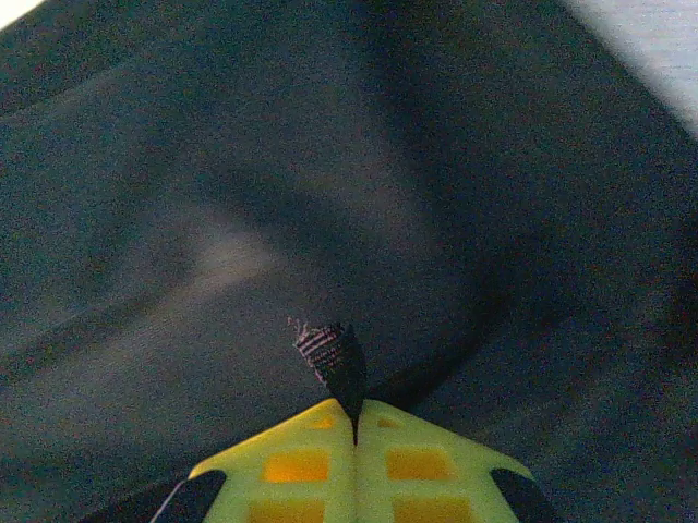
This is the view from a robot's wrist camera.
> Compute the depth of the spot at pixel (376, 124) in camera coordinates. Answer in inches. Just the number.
6.0
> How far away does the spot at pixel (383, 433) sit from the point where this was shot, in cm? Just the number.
7.5
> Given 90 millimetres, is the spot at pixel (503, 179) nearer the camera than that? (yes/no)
no
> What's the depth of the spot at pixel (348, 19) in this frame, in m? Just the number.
0.159
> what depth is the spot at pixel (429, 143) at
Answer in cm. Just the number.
15.2
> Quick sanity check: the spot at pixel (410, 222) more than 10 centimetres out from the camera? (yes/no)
yes
